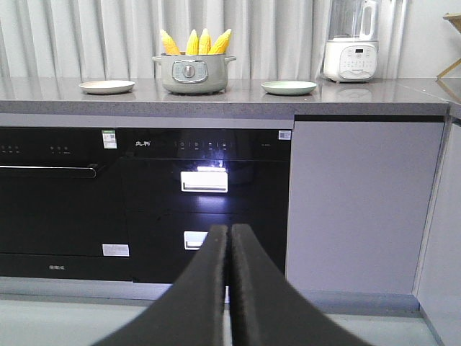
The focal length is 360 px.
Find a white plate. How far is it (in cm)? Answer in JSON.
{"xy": [276, 89], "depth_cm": 121.2}
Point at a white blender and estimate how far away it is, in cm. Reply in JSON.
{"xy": [351, 48], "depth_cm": 143.9}
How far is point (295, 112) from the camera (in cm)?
111.8
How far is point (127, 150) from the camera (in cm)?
121.0
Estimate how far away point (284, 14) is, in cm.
161.7
